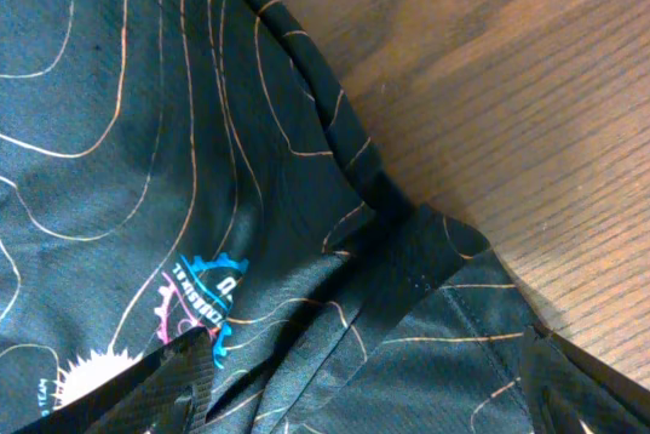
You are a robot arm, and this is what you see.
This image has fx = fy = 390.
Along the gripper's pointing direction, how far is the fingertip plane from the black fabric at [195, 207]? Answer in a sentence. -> The remaining forward travel before the fingers are even with the black fabric at [195, 207] is 0.037 m.
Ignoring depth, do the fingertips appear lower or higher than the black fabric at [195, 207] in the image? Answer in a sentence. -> In the image, the fingertips appear lower than the black fabric at [195, 207].
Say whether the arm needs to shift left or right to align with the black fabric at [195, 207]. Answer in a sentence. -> Aligning the TCP with the black fabric at [195, 207] requires a shift to the left.
